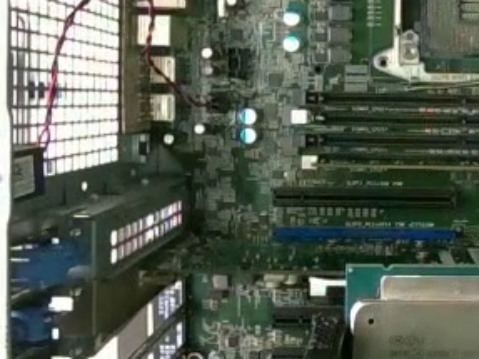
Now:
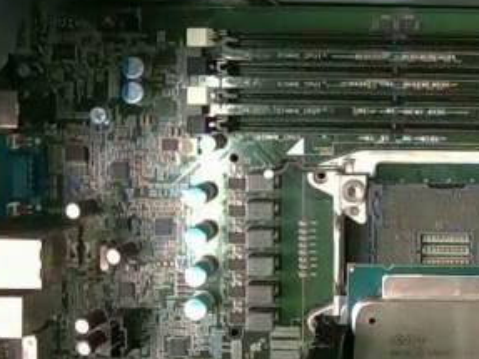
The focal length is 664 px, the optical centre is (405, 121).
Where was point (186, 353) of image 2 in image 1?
[280, 84]
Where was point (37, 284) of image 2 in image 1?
[182, 5]
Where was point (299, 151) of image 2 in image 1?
out of view
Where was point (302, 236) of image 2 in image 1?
out of view
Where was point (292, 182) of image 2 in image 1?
out of view
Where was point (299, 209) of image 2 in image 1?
out of view
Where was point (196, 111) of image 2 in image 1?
out of view
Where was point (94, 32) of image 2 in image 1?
out of view
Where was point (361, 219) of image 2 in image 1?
out of view
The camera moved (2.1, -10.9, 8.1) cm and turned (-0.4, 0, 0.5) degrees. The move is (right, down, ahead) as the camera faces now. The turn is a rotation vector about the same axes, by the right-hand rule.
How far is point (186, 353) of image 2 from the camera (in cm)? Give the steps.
Match in image 1: (280, 84)
Lens distortion: small
Without the rotation = (280, 84) rotated by (0.4, 0, -0.5) degrees = (280, 80)
Disparity in y = 80 - 353 = -273 px
Pixels from centre = 80 - 121 = -41 px
Depth = (focal length * move down - pixels from centre * move ahead) / disparity = (664 * (-10.9) - (-41) * 8.1) / (-273) = (-7237.6 - (-332.1)) / (-273) = -6905.5 / (-273) = 25.3 cm
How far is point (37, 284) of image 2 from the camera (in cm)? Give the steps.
Match in image 1: (182, 5)
Lens distortion: small
Without the rotation = (182, 5) rotated by (0.4, 0, -0.5) degrees = (181, 2)
Disparity in y = 2 - 284 = -282 px
Pixels from centre = 2 - 121 = -119 px
Depth = (focal length * move down - pixels from centre * move ahead) / disparity = (664 * (-10.9) - (-119) * 8.1) / (-282) = (-7237.6 - (-963.9)) / (-282) = -6273.7 / (-282) = 22.2 cm
